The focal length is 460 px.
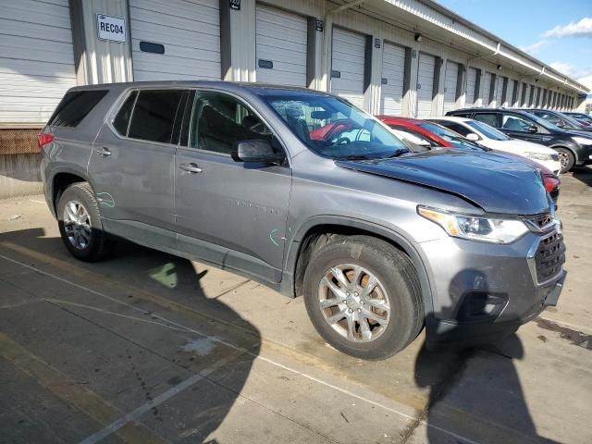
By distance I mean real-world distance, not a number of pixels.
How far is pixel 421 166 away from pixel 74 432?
103 inches

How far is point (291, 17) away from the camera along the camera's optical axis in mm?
12906

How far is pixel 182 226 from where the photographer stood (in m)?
3.84

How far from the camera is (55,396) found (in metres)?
2.68

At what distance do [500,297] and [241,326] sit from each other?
1.88m

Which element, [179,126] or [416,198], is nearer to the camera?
[416,198]

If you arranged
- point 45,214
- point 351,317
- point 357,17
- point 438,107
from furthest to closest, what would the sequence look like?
point 438,107 → point 357,17 → point 45,214 → point 351,317

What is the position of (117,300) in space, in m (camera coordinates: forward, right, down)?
(4.00, -1.53, 0.67)

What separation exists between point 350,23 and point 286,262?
44.3 ft

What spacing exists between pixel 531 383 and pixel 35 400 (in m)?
2.98

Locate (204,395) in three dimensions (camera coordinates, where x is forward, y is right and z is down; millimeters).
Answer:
(2719, -533, 1014)

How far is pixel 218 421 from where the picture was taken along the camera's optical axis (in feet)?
8.22

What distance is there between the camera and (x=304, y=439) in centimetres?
239

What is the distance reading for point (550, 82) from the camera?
145ft

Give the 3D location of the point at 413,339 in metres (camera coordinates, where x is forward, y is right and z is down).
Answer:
(2.91, 0.74, 0.73)

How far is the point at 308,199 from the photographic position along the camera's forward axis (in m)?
3.11

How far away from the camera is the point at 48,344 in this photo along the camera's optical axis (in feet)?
10.7

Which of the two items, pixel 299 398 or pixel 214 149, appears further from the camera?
pixel 214 149

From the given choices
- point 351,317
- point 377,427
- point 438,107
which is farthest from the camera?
point 438,107

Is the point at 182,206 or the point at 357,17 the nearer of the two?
the point at 182,206

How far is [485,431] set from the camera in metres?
2.48

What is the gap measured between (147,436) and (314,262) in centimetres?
143

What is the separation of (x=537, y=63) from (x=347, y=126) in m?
35.3
